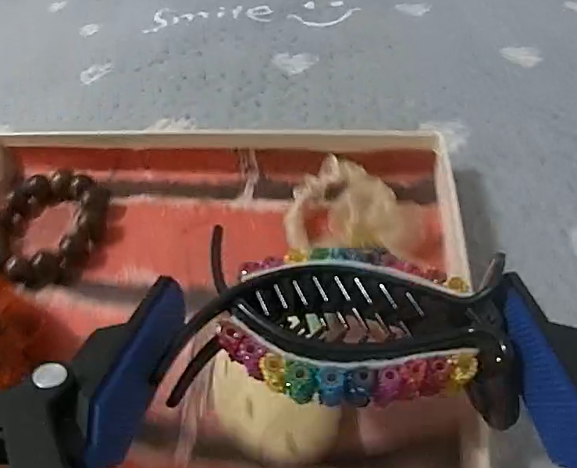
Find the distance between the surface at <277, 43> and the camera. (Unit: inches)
17 in
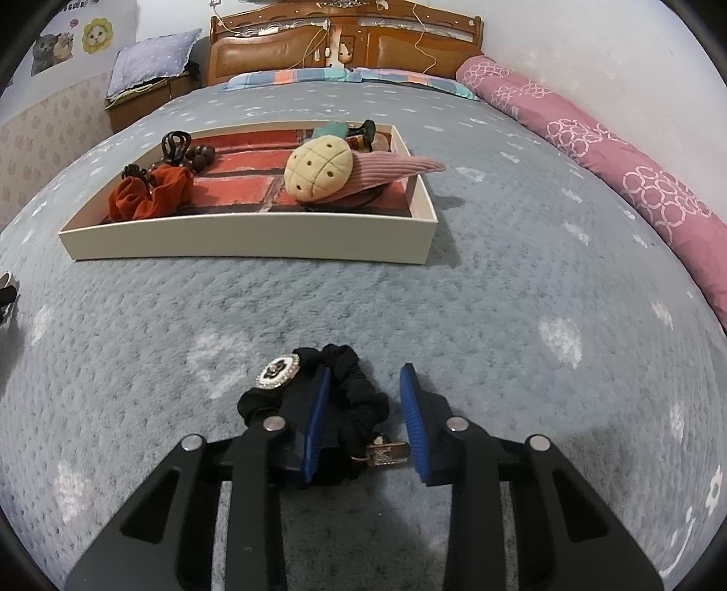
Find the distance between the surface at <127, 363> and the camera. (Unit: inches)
4 in
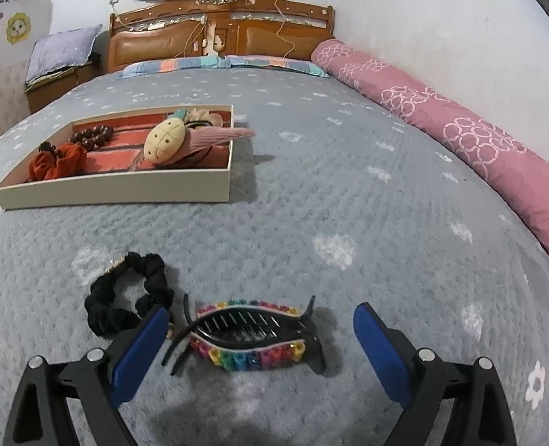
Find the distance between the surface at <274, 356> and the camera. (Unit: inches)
4 in
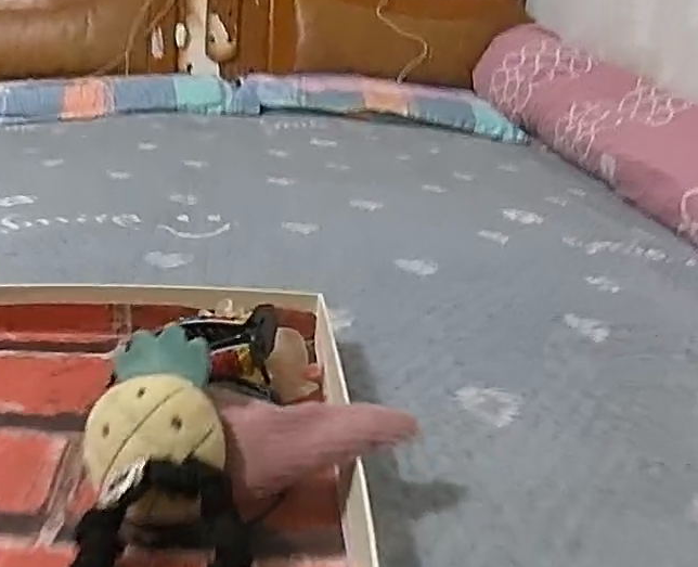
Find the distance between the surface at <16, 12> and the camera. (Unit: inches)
64 in
